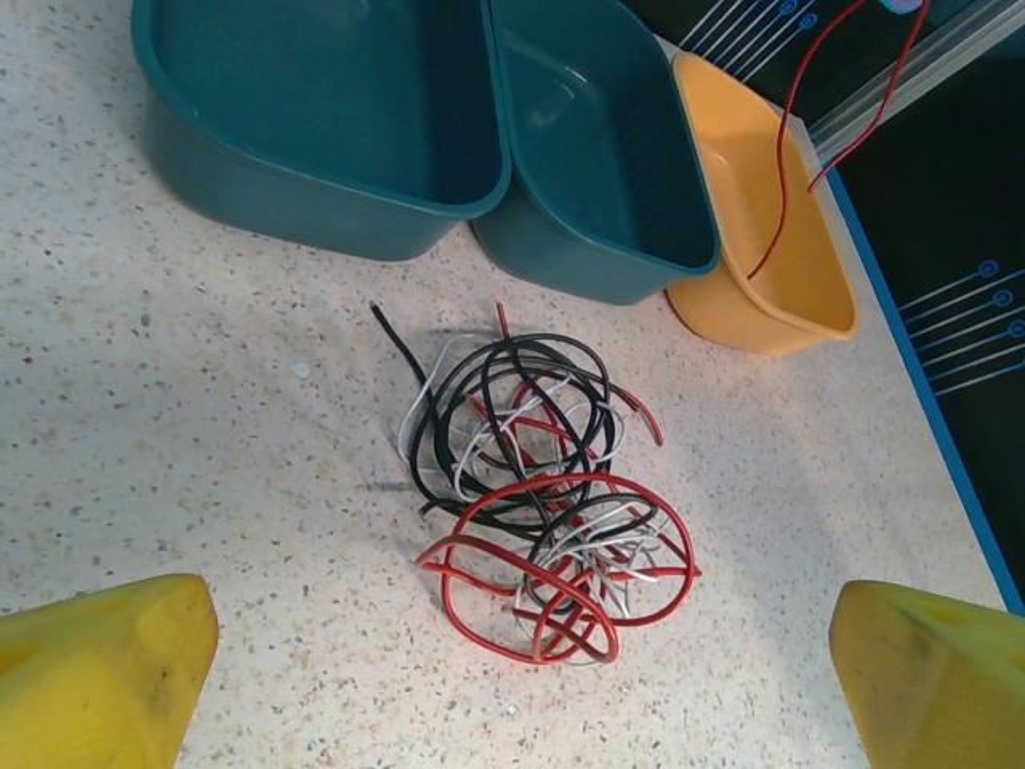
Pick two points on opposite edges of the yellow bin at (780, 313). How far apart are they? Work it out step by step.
True size ≈ 25.0 cm
Edges: (680, 54), (780, 355)
Apparent size = √((780 - 680)² + (355 - 54)²) = 317 px
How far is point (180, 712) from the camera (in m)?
0.087
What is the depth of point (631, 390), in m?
0.397
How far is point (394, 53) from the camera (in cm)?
38.8
